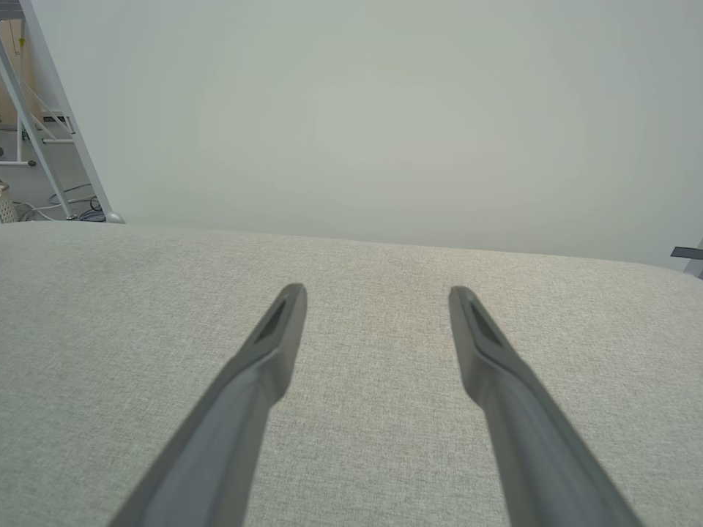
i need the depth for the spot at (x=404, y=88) 54.8 centimetres
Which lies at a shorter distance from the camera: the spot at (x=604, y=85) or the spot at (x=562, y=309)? the spot at (x=562, y=309)
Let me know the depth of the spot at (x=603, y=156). 53.5 centimetres
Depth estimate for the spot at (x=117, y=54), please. 62.1 centimetres
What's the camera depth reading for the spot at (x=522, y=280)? 38.7 centimetres
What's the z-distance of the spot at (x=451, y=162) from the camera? 59.4 centimetres
